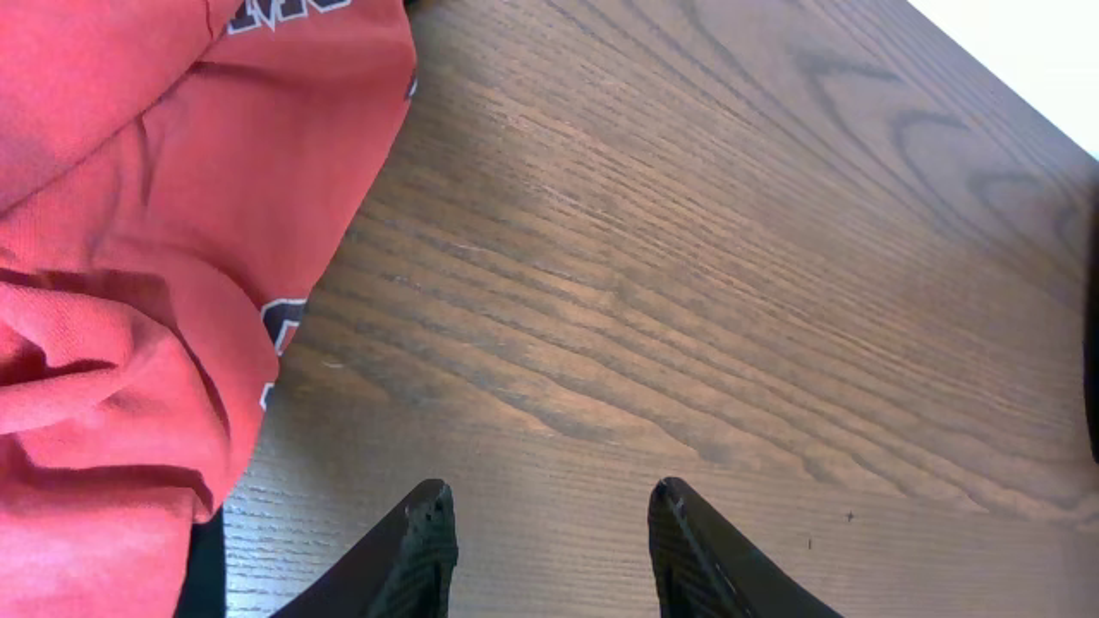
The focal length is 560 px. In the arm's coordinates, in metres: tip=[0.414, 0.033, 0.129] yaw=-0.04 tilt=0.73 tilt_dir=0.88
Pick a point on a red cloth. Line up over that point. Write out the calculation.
Red cloth: at (196, 134)
Spot straight below the gripper: (380, 426)
Gap right in the image ≈ -0.066 m
Gap up in the image ≈ 0.093 m
Image right, in the arm's axes = (cos(yaw), sin(yaw)) = (cos(-0.04), sin(-0.04)) = (0.999, -0.040)
Image up, in the arm's axes = (-sin(yaw), cos(yaw)) = (0.040, 0.999)
Move = gap right × image right + gap up × image up = -0.066 × (0.999, -0.040) + 0.093 × (0.040, 0.999) = (-0.062, 0.096) m
New position = tip + move = (0.414, 0.033) + (-0.062, 0.096) = (0.352, 0.129) m
Length of the move = √((-0.062)² + 0.096²) = 0.114 m
Already lined up (within 0.02 m)? 0.114 ≥ 0.02, so no
